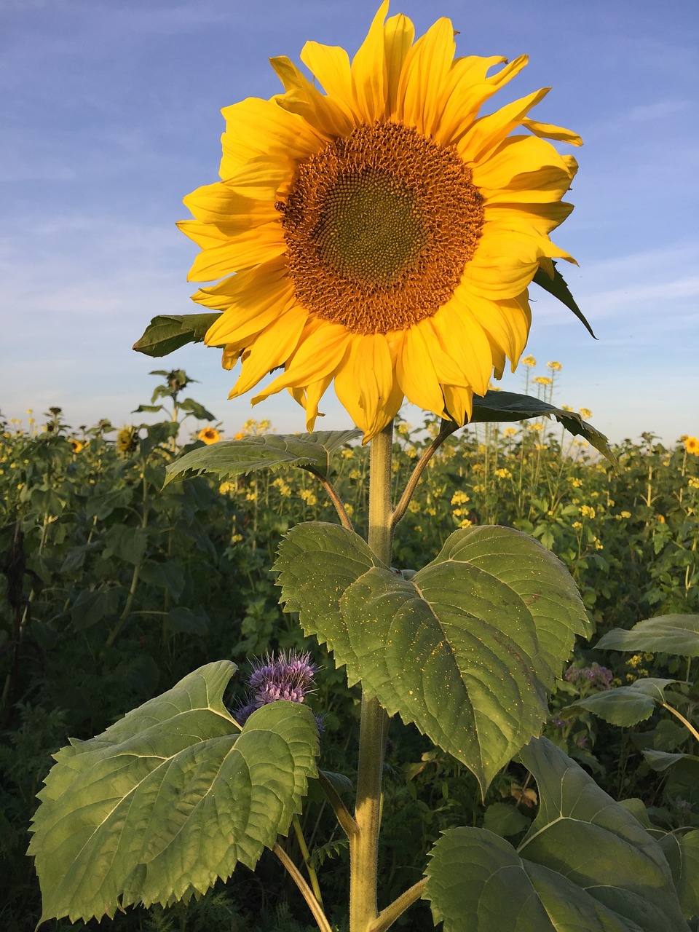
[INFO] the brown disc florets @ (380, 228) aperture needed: 103 mm
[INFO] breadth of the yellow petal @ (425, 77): 20 mm
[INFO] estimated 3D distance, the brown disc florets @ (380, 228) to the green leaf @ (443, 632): 216 mm
